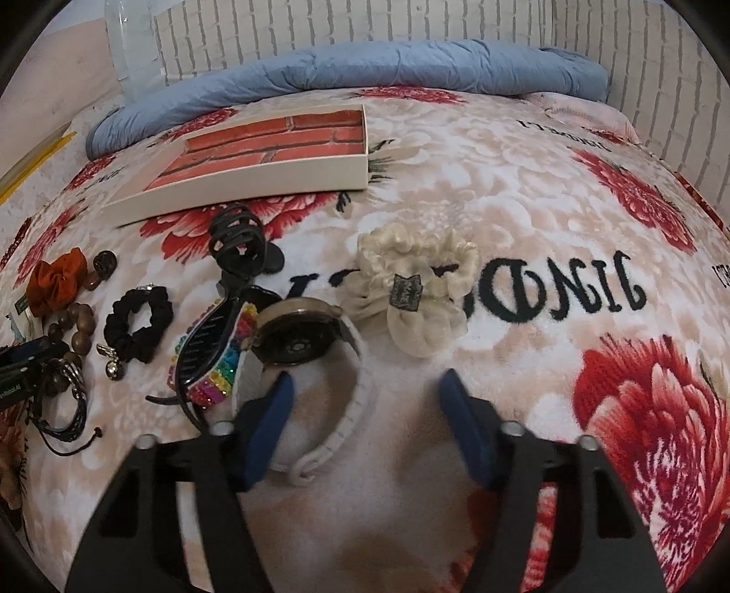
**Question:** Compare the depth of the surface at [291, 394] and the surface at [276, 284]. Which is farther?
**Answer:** the surface at [276, 284]

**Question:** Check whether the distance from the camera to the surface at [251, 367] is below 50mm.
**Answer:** no

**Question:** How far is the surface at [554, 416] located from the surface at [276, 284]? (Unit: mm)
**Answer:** 175mm

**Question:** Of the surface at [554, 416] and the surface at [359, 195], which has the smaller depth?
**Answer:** the surface at [554, 416]

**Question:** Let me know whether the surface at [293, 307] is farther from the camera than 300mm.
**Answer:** no

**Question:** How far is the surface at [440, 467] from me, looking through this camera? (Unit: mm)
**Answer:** 96mm

